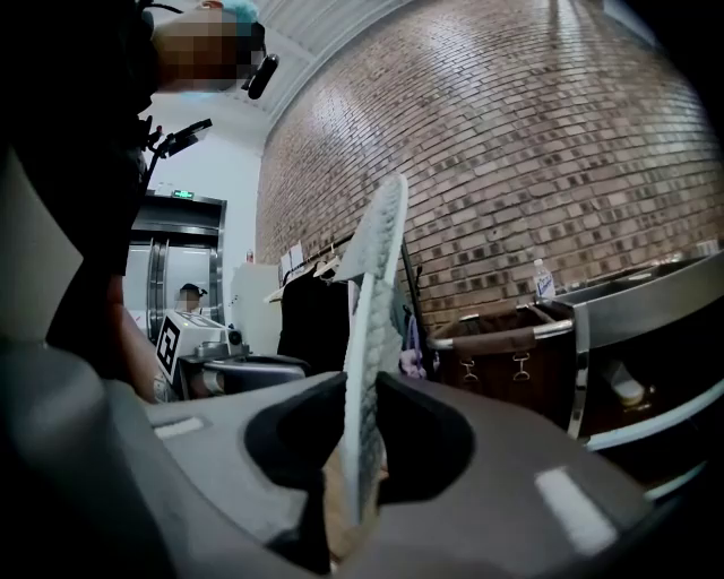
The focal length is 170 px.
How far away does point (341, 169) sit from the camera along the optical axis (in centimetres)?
119.6

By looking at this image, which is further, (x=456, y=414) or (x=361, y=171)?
(x=361, y=171)

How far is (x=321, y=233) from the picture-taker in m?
1.336

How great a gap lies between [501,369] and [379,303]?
0.332 metres

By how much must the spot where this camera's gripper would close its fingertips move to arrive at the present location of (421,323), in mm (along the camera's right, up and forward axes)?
(211, -71, 482)

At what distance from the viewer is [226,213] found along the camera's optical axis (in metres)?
2.260

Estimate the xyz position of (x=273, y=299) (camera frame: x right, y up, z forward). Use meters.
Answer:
(-0.585, -0.063, 1.029)

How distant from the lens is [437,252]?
766 mm

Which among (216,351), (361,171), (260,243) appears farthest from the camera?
(260,243)

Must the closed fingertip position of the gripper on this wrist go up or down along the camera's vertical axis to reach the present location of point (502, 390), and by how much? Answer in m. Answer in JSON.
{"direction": "down", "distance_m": 0.153}

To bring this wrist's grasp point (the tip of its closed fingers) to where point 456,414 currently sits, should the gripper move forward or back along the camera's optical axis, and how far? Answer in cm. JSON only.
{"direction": "back", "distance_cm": 5.6}

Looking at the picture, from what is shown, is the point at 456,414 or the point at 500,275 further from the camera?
the point at 500,275

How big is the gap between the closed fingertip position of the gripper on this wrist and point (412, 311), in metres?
0.550

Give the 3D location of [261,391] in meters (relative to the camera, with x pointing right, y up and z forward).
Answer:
(-0.047, -0.047, 0.065)

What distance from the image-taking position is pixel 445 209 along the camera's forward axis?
28.82 inches

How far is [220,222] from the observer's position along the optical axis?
2184mm

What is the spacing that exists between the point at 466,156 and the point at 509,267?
57.0cm

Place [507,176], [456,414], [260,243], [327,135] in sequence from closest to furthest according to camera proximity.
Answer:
1. [456,414]
2. [507,176]
3. [327,135]
4. [260,243]

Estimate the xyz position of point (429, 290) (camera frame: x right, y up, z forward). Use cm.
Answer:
(31.4, -0.4, 79.5)

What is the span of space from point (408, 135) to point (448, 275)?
0.891 meters

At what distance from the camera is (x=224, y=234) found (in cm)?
221.8

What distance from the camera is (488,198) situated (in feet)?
1.982

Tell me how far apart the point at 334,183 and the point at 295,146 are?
4.316 feet

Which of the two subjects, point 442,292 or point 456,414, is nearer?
point 456,414

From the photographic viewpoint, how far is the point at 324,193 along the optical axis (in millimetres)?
1324

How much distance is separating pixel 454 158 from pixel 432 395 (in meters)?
1.021

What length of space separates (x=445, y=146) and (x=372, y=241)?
1014mm
